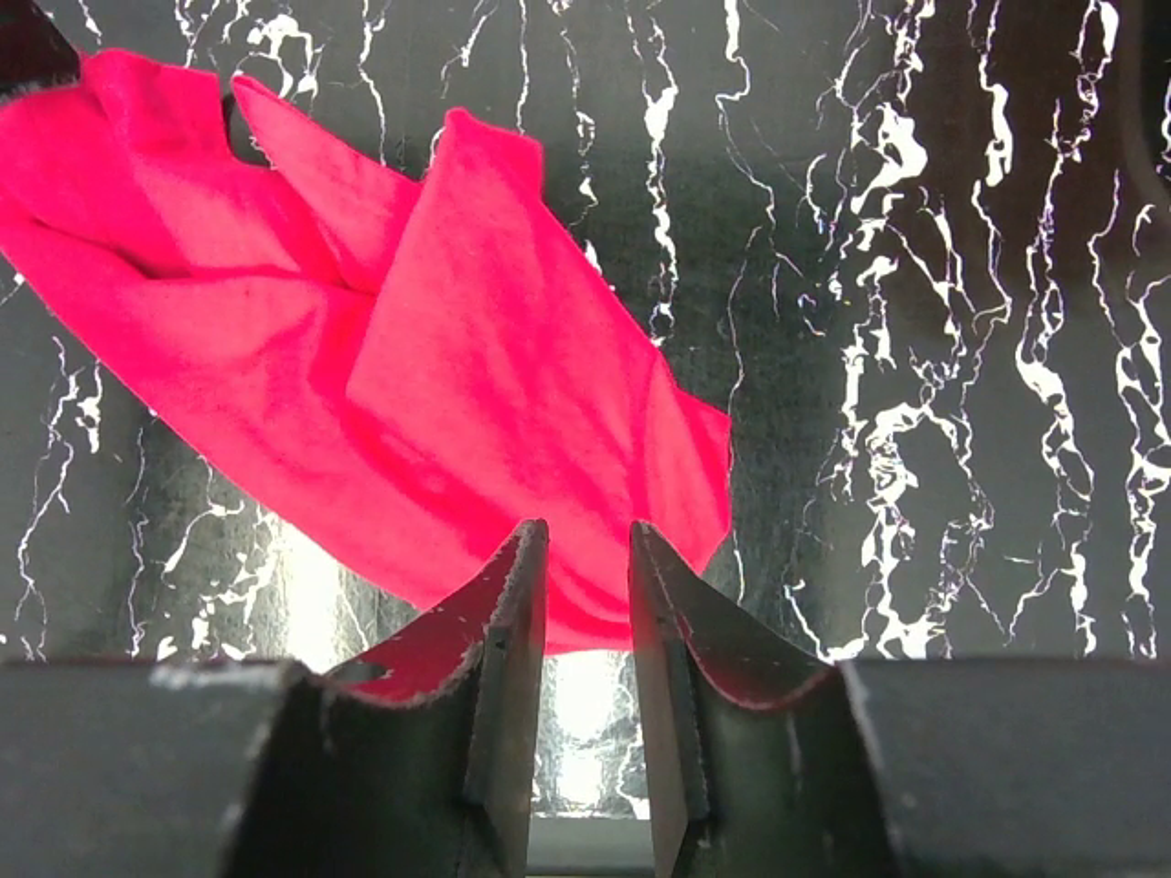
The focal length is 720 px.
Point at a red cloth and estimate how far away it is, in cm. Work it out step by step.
Position in the image: (396, 355)
Endpoints: (225, 474), (534, 141)
Size in pixels = √((534 − 225)² + (474 − 141)²) = 454 px
Actual size ≈ 21.4 cm
Depth = focal length × actual size ÷ size in pixels = 720 × 21.4 ÷ 454 = 33.9 cm
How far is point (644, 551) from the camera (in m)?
0.13
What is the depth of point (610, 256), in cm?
35.8
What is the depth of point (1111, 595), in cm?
37.3
